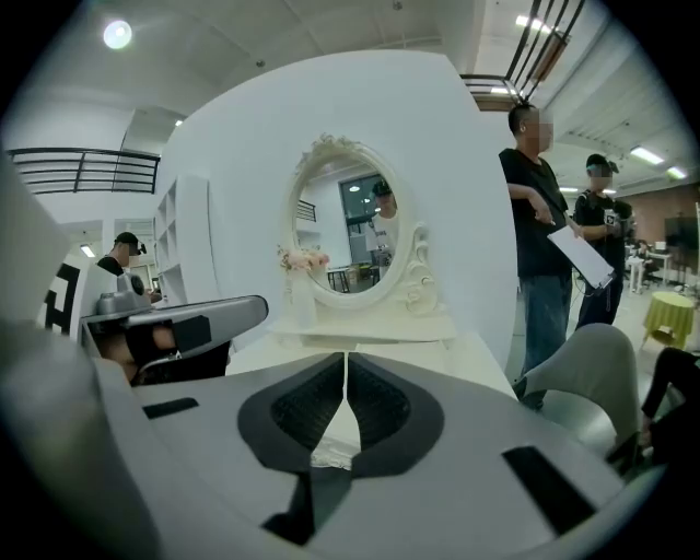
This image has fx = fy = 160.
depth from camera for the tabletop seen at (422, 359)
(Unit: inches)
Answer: Roughly 14.2 inches
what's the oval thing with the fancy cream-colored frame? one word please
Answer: mirror
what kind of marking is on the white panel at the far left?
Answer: a black blocky, marker-like pattern
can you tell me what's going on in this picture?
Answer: a wide fisheye view over a grey and black gripper facing a white vanity with an ornate oval mirror, with a few people standing around in a big indoor room.
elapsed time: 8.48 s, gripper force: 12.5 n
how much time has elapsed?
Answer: 8.48 seconds have elapsed.
